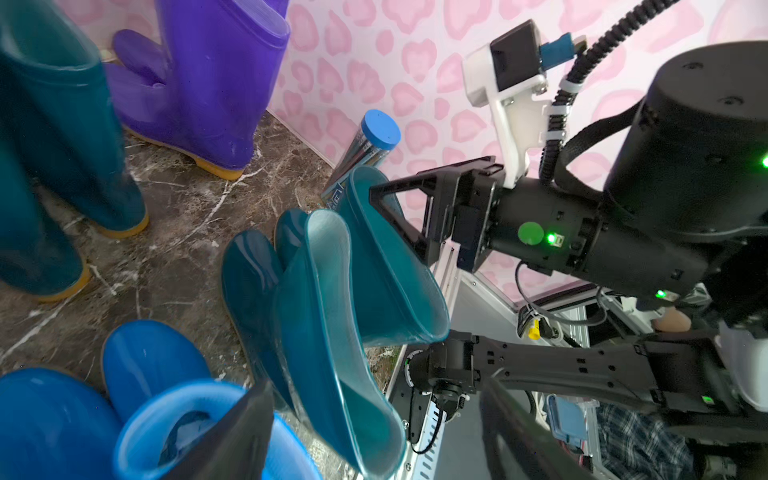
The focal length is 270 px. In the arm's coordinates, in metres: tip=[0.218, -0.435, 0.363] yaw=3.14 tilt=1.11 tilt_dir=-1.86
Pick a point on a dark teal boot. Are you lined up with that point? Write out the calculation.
Dark teal boot: pixel (65, 125)
Spot straight below the gripper: (243, 413)
Gap right in the image ≈ -0.191 m
Gap up in the image ≈ 0.167 m
Image right, in the arm's axes = (cos(yaw), sin(yaw)) = (cos(3.14), sin(3.14)) = (-1.000, 0.002)
Image up, in the arm's axes = (-sin(yaw), cos(yaw)) = (-0.002, -1.000)
Move = gap right × image right + gap up × image up = -0.191 × (-1.000, 0.002) + 0.167 × (-0.002, -1.000) = (0.191, -0.167) m
Goal = tip + move = (0.218, -0.435) + (0.191, -0.167) = (0.409, -0.602) m
Length of the move = √(0.191² + (-0.167)²) = 0.254 m
Lined up (within 0.02 m)? 0.254 ≥ 0.02, so no
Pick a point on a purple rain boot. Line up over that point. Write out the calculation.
Purple rain boot: pixel (190, 89)
Spot straight below the gripper: (243, 413)
Gap right in the image ≈ -0.165 m
Gap up in the image ≈ 0.339 m
Image right, in the arm's axes = (cos(yaw), sin(yaw)) = (cos(3.14), sin(3.14)) = (-1.000, 0.002)
Image up, in the arm's axes = (-sin(yaw), cos(yaw)) = (-0.002, -1.000)
Move = gap right × image right + gap up × image up = -0.165 × (-1.000, 0.002) + 0.339 × (-0.002, -1.000) = (0.164, -0.339) m
Goal = tip + move = (0.218, -0.435) + (0.164, -0.339) = (0.382, -0.774) m
Length of the move = √(0.164² + (-0.339)²) = 0.377 m
Lined up before moving (within 0.02 m)? 0.377 ≥ 0.02, so no
